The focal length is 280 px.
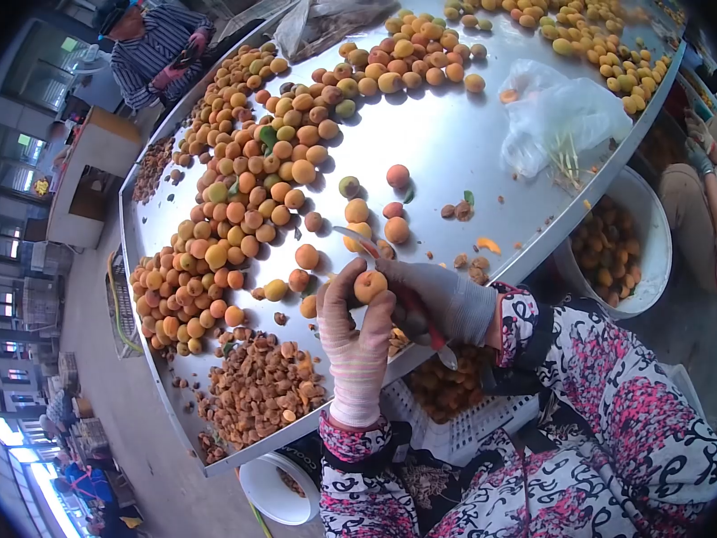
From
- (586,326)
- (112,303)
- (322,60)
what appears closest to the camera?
(586,326)

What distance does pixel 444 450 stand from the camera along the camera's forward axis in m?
0.523

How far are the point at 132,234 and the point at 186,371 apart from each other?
55.9 centimetres

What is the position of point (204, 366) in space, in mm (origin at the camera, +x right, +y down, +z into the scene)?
(-345, 214, 516)

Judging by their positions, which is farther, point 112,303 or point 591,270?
point 112,303

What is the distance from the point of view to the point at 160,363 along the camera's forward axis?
1.800 ft

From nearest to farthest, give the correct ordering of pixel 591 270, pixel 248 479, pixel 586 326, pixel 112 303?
1. pixel 586 326
2. pixel 591 270
3. pixel 248 479
4. pixel 112 303

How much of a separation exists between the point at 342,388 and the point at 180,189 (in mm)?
730

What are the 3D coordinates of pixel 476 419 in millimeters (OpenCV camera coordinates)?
(294, 375, 565)

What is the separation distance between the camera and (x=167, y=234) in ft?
2.118

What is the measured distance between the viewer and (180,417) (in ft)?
1.697

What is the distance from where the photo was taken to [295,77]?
0.564 meters

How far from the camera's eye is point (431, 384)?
26.67 inches

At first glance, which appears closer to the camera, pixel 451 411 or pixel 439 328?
pixel 439 328

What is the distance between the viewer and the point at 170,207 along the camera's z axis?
65.7cm

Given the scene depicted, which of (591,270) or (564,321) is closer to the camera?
(564,321)

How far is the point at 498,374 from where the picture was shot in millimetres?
254

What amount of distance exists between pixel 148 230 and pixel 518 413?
1.124 metres

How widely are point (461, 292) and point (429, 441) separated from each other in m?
0.529

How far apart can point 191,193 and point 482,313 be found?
75.6cm

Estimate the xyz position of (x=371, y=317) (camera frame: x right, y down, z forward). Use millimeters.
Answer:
(12, 43, 244)

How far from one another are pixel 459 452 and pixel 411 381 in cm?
27.5

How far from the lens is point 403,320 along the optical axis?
27.2 centimetres
